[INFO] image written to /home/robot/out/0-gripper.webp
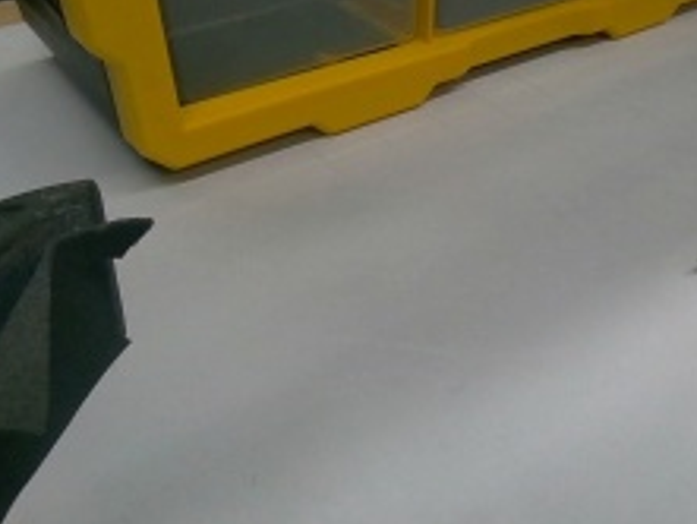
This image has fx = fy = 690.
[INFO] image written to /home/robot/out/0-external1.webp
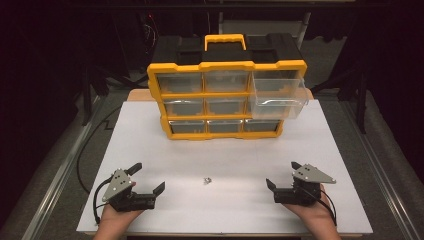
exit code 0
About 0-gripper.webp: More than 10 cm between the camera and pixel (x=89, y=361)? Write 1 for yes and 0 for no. 0
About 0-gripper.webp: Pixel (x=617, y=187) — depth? 26.1 cm.
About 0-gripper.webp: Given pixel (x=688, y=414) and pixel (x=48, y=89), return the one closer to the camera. Pixel (x=688, y=414).
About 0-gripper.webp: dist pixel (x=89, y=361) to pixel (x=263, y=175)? 19.1 cm.
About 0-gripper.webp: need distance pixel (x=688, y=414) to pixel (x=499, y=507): 6.1 cm.
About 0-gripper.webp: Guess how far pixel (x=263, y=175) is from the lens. 27.1 cm.
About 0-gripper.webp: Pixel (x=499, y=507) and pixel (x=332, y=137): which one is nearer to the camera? Pixel (x=499, y=507).
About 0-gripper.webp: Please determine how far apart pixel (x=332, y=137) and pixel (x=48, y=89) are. 13.8 cm.
